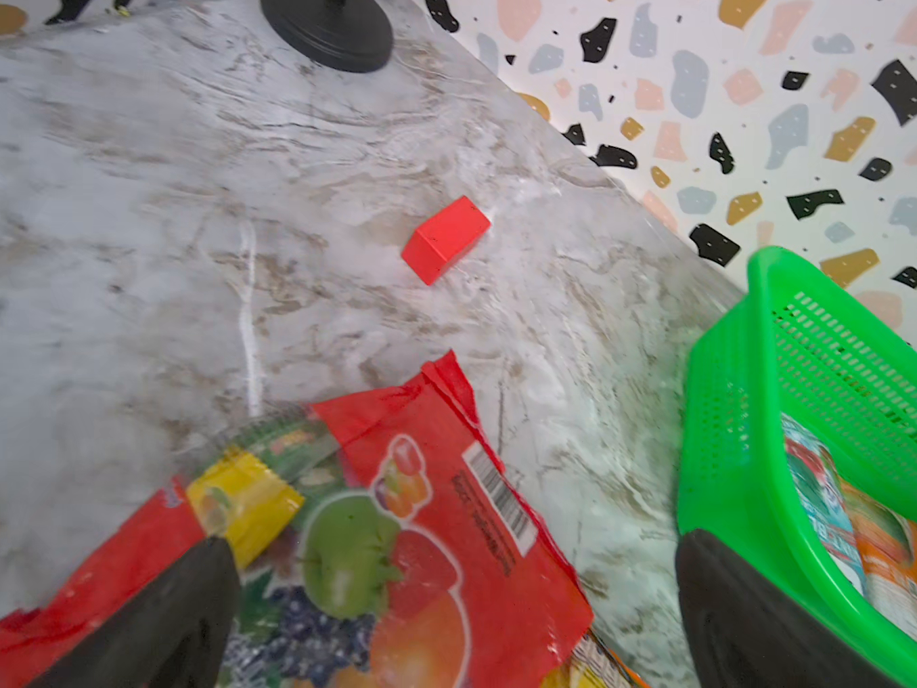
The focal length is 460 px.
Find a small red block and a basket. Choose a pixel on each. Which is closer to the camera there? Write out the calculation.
Small red block: pixel (451, 232), depth ≈ 29.3 cm
Basket: pixel (798, 353), depth ≈ 38.5 cm
Depths: 29.3 < 38.5
Closer to the camera: small red block
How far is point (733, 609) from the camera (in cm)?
7.6
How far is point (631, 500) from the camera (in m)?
0.29
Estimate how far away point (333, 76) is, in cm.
35.8
